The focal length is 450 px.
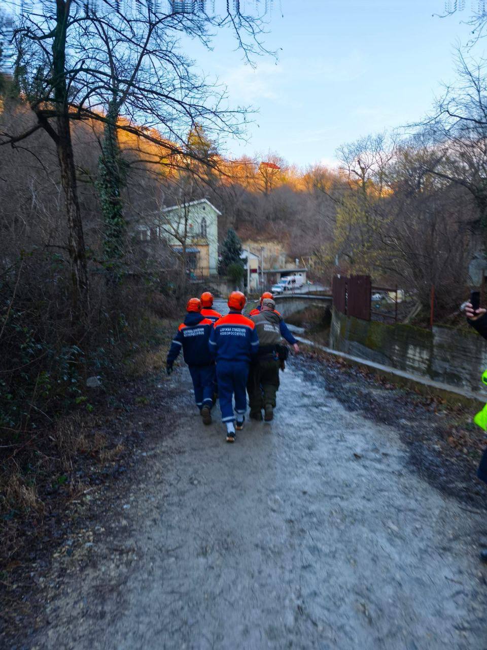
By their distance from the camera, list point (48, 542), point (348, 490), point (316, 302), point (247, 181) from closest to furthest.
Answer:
1. point (48, 542)
2. point (348, 490)
3. point (247, 181)
4. point (316, 302)

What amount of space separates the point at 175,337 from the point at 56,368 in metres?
1.69

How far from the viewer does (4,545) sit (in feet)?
11.7

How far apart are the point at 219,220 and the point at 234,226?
54.8ft

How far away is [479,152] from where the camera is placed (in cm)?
1228

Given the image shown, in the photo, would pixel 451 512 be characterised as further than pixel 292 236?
No

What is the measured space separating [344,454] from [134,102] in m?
6.09

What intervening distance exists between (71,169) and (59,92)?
1.10 m

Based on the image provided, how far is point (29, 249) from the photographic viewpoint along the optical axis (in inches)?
249

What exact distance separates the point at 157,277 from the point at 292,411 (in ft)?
21.8

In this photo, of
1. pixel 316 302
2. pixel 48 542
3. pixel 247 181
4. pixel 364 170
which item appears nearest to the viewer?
pixel 48 542

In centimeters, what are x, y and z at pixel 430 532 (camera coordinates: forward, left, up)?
(376, -157, -174)

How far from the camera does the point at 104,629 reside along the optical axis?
109 inches

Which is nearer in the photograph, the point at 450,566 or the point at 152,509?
the point at 450,566

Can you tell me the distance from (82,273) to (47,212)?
1736 mm

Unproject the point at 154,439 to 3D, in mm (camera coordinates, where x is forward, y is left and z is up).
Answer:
(6098, 1201, -1545)

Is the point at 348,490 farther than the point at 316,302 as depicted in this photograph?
No

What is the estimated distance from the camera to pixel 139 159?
9.88m

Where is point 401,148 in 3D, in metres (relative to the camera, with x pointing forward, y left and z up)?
(19.11, -6.72, 7.51)

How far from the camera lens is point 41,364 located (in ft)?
17.9

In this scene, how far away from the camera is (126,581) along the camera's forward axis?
321 cm

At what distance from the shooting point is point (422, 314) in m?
13.5

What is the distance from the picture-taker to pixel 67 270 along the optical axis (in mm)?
6980
